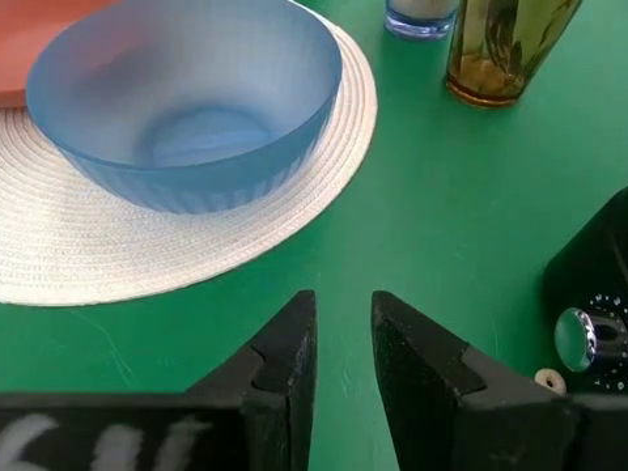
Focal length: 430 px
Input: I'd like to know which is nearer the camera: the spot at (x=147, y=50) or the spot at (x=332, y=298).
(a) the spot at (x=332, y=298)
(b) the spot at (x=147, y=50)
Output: a
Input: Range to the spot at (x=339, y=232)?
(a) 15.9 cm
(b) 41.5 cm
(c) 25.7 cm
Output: c
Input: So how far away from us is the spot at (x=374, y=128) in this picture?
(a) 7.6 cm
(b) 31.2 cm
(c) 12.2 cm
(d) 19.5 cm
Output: b
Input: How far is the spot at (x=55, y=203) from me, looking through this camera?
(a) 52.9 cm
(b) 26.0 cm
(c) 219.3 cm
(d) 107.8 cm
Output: b
